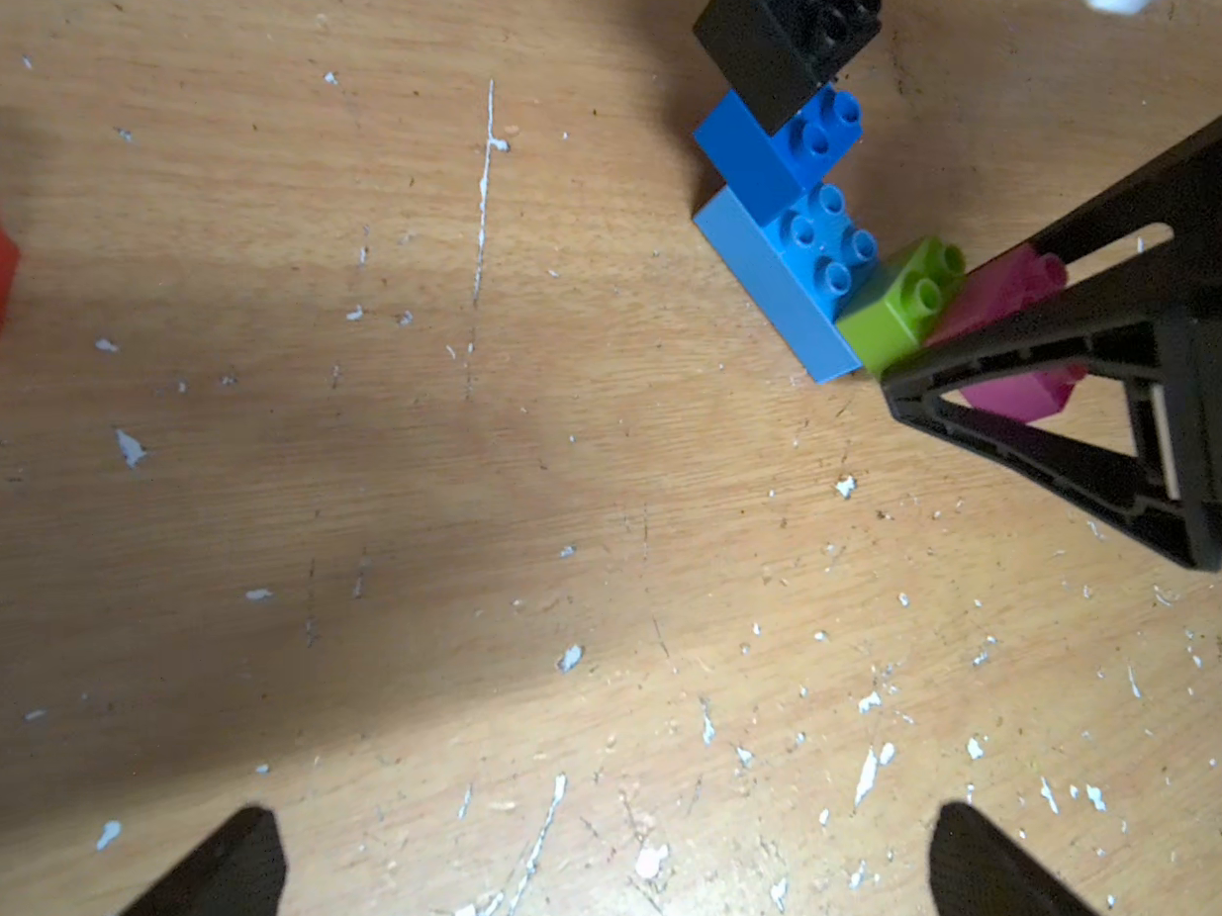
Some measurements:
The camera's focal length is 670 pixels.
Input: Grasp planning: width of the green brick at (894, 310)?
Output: 2.0 centimetres
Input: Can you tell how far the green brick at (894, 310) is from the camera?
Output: I'd estimate 17.8 centimetres.
